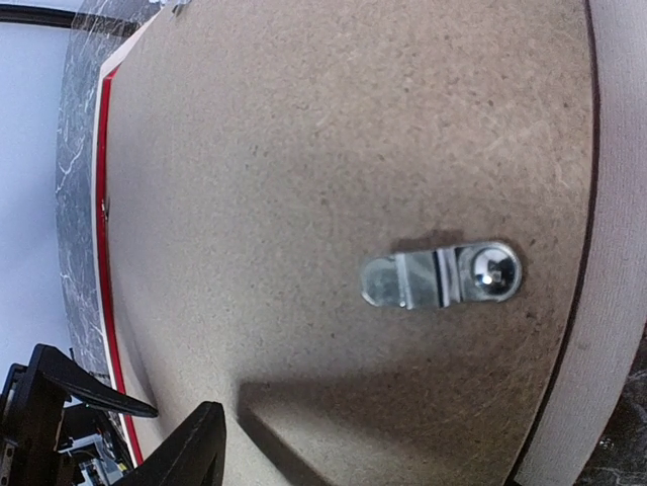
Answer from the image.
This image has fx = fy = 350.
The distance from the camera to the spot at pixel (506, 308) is 5.2 cm.
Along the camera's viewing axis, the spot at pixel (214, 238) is 11.5 cm out.
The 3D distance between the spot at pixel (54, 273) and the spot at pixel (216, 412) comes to 70.7 cm.
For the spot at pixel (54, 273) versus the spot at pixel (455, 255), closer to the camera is the spot at pixel (455, 255).
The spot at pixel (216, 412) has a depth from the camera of 9.2 cm.
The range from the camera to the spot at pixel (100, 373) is 41.0 cm.
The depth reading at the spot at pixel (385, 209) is 6.8 cm.
